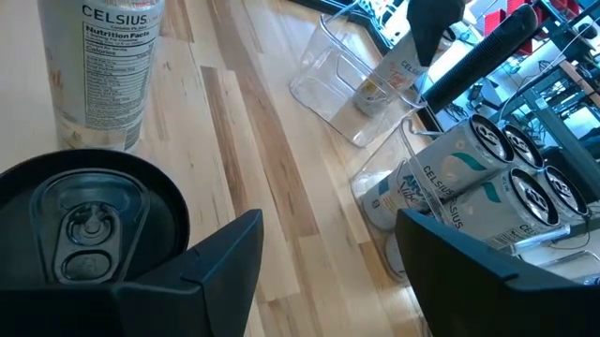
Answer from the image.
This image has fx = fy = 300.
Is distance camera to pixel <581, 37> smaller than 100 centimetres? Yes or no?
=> No
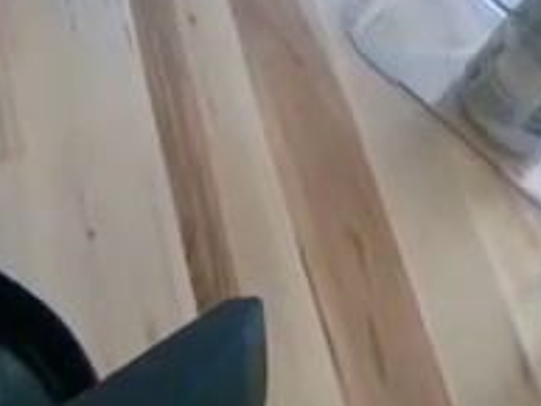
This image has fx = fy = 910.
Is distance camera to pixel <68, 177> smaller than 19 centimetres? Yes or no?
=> No
